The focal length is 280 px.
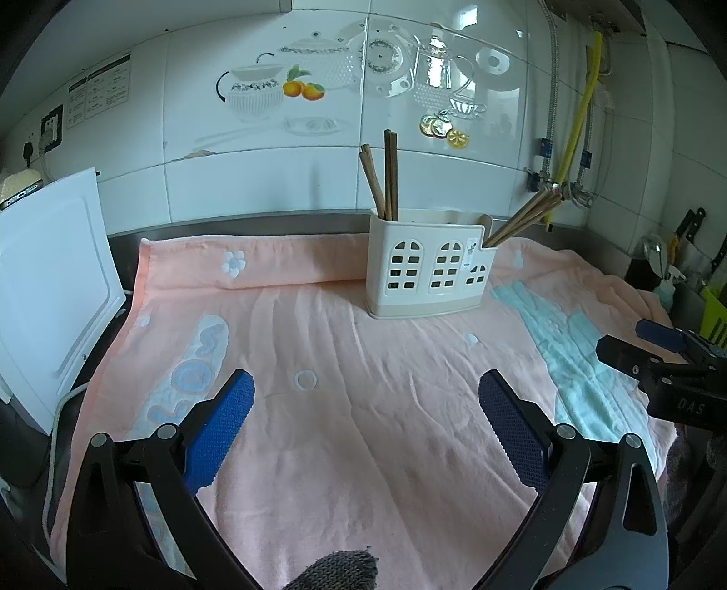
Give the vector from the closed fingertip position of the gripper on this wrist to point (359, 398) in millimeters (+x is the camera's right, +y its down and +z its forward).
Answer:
(-7, 73, 143)

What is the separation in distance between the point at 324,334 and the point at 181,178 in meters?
0.347

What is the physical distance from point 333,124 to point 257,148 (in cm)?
12.4

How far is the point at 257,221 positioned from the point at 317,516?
405mm

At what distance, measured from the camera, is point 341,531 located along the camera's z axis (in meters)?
0.155

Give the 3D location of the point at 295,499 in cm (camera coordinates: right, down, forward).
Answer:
(-5.7, 16.6, 17.4)

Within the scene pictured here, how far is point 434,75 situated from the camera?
35.5cm

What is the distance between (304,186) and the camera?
42.2 cm

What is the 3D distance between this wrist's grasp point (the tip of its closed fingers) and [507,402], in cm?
6.8

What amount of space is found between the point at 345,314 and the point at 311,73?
375 millimetres

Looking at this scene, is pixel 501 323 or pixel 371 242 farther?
pixel 501 323

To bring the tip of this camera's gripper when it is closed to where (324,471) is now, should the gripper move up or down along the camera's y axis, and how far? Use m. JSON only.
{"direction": "down", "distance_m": 0.116}

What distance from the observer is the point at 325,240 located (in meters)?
0.433

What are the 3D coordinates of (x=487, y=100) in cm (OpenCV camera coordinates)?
(22.4, -35.7, 39.0)

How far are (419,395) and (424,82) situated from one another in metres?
0.467

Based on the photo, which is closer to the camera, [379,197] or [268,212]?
[379,197]

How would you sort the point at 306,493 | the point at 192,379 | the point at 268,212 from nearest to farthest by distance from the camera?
the point at 306,493, the point at 192,379, the point at 268,212

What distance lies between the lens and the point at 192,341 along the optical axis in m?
0.319

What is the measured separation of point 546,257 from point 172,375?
72.5 cm

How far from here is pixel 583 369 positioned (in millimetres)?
304

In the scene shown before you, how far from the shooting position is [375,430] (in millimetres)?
242

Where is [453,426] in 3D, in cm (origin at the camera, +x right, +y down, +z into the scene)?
(8.7, 13.2, 24.7)

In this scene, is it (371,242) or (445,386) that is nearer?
(445,386)

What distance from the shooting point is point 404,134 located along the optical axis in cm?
40.7

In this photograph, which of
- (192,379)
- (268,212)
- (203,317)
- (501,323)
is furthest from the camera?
(268,212)

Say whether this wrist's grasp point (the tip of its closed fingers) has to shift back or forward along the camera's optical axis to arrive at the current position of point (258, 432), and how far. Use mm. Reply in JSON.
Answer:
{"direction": "forward", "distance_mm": 94}

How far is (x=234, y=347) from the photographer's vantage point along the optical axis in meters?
0.320
